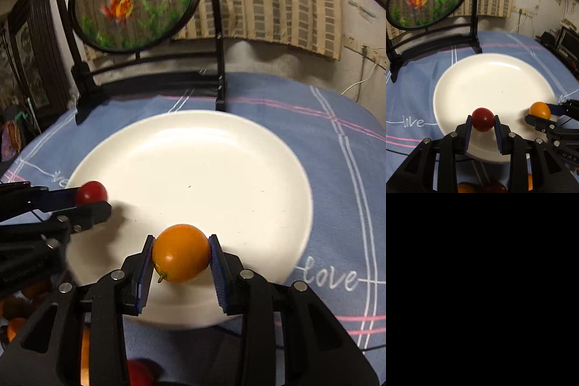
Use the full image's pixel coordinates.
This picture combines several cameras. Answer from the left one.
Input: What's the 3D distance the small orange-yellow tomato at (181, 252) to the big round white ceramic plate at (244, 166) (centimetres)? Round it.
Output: Roughly 14cm.
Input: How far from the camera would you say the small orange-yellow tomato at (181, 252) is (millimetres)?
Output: It's 91mm away.
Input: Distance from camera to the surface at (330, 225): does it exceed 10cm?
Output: Yes.
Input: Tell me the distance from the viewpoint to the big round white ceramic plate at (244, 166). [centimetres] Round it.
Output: Depth: 20cm.
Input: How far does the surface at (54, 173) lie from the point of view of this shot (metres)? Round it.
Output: The depth is 0.24m.
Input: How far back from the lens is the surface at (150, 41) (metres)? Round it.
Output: Depth: 0.26m.
